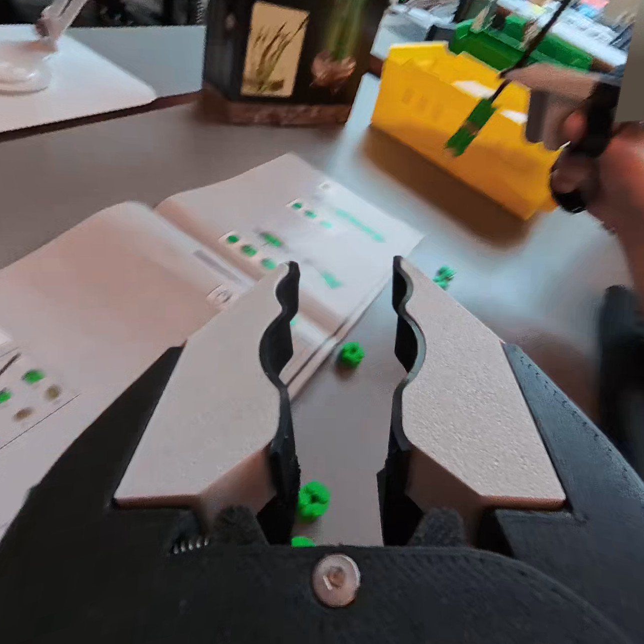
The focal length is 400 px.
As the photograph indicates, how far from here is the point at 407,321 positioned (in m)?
0.101

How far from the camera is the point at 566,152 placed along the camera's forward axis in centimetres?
33.5

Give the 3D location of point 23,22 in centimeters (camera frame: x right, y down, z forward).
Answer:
(-133.9, -136.2, 183.4)

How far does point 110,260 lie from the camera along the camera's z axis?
259 millimetres

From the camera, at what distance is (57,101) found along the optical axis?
1.195ft

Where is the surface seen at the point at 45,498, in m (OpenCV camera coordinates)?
(-0.043, 0.027, 0.068)

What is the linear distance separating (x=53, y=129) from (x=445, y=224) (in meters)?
0.386

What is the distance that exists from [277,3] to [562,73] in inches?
10.64

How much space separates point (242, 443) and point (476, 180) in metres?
0.550

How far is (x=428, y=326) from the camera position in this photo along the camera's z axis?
0.098 meters

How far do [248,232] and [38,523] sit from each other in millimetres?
285

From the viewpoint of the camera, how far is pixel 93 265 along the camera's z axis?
0.840ft

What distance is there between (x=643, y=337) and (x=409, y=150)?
0.373 meters

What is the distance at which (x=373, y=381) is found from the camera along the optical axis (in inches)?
10.90

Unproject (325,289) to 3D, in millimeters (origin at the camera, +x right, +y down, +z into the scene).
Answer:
(4, -27, 315)

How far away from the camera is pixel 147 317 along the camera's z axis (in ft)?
0.812

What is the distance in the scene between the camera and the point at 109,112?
389mm
